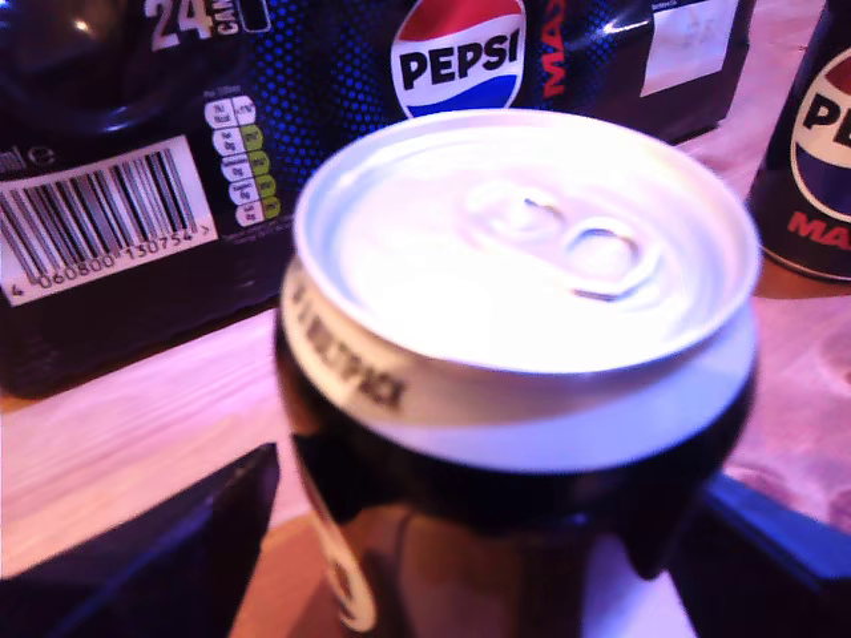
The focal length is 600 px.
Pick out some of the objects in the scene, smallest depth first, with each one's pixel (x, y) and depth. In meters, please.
1. black soda can multipack: [156, 156]; 0.178 m
2. black soda can multipack: [799, 197]; 0.231 m

